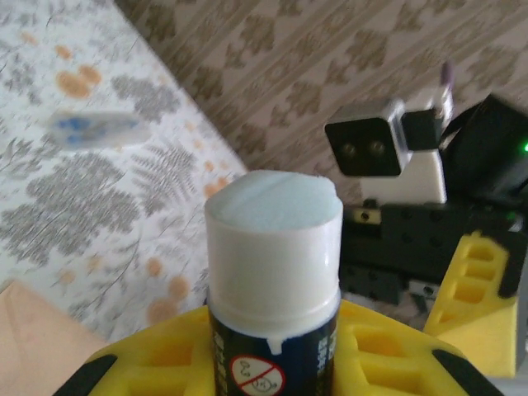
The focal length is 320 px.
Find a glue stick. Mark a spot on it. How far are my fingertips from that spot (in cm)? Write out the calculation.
Where the fingertips would meet: at (273, 316), depth ≈ 9.4 cm
Glue stick: at (274, 223), depth ≈ 4.6 cm
Forward = object depth - fingertip depth = 4.6 - 9.4 = -4.8 cm
Right of the fingertips ≈ -0.1 cm
Down from the fingertips ≈ -3.1 cm
Straight-line distance = sqrt(forward^2 + right^2 + down^2) = sqrt((-4.8)^2 + (-0.1)^2 + (-3.1)^2) = 5.7 cm
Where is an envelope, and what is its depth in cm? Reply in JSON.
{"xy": [44, 346], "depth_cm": 25.2}
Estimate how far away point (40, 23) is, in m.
0.411
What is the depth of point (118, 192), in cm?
37.9
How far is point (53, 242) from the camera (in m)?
0.296
